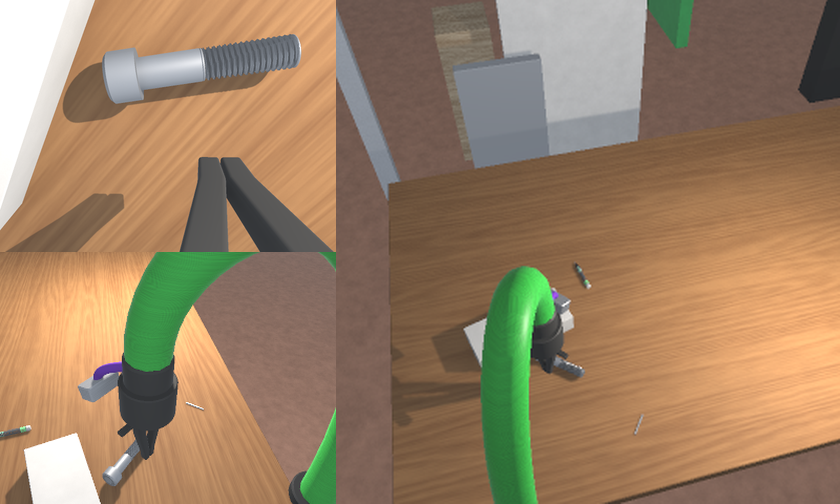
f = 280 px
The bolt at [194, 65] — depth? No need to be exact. around 16 centimetres
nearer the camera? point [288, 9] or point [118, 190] point [288, 9]
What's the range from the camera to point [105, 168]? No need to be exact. around 21 centimetres
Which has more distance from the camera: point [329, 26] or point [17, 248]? point [17, 248]
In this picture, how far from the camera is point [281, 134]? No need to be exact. around 20 centimetres
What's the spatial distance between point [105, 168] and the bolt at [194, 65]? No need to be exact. around 10 centimetres
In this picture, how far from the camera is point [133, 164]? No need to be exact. around 20 centimetres
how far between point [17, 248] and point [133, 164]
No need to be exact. around 12 centimetres
